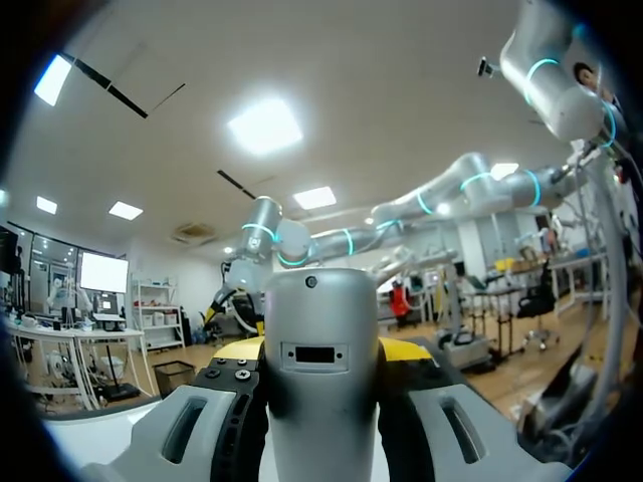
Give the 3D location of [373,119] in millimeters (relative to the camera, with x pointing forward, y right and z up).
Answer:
(1957, 503, 1385)

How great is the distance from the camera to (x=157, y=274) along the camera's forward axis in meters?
3.755

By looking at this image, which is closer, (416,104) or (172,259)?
(416,104)

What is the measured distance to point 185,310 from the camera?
167.12 inches

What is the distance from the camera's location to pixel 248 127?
171.4 cm

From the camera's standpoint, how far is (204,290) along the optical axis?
4971 mm

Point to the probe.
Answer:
[322,373]

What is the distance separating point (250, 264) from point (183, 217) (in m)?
3.733

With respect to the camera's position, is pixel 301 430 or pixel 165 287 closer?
pixel 301 430

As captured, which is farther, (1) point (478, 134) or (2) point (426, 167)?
(2) point (426, 167)

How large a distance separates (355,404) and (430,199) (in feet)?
2.268

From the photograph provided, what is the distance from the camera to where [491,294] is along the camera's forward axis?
1515 millimetres

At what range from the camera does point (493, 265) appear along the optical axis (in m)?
3.814

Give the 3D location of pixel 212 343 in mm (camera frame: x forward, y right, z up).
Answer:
(4319, -2800, -2351)

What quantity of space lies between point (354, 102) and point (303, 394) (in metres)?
2.231

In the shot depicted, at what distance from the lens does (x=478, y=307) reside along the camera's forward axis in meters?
3.317

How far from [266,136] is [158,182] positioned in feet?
5.810

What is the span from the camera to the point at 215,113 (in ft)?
5.031
